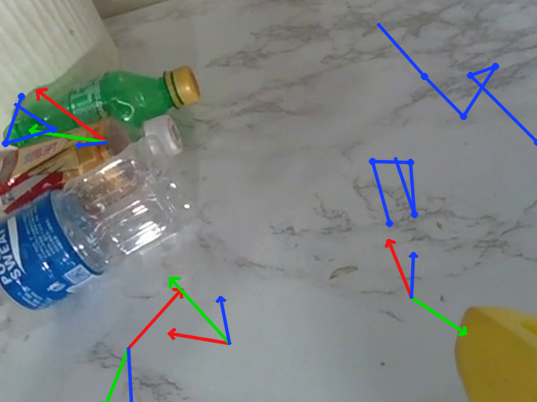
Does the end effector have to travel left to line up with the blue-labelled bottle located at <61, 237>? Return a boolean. True
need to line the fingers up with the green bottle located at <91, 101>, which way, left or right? Left
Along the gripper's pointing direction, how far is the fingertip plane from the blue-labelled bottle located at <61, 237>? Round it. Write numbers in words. Sixteen centimetres
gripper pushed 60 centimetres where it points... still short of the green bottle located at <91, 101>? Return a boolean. False
